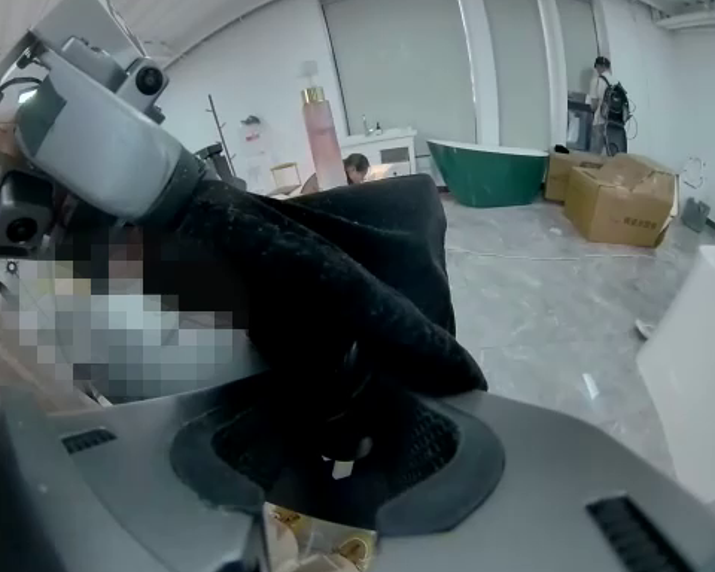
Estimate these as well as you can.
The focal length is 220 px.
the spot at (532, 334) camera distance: 3 feet
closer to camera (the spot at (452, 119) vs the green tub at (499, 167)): the green tub at (499, 167)
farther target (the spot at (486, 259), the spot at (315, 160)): the spot at (486, 259)
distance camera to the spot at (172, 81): 6 feet
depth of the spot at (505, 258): 5 feet
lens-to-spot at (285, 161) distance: 9 feet
